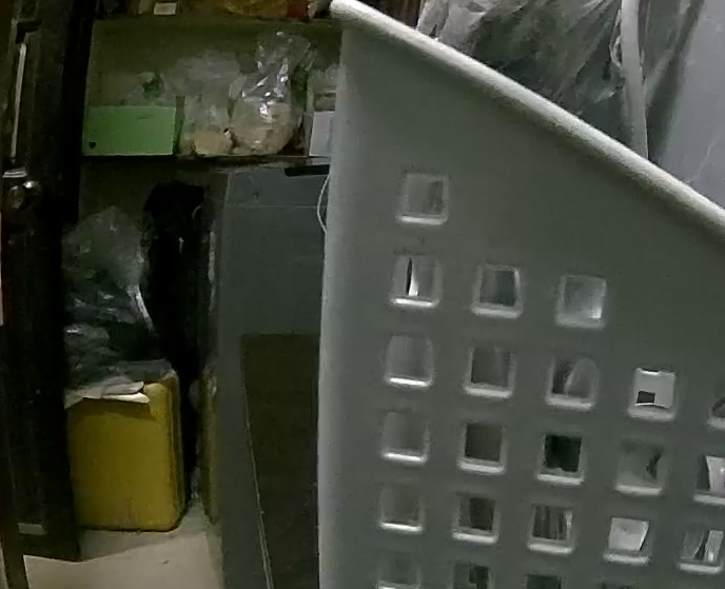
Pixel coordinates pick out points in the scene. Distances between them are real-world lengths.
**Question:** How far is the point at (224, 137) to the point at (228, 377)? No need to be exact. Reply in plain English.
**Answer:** 3 ft

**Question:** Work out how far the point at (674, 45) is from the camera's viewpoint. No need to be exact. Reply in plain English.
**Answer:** Maybe 3 ft.

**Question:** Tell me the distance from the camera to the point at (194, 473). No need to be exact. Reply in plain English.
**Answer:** It's 6 ft away.

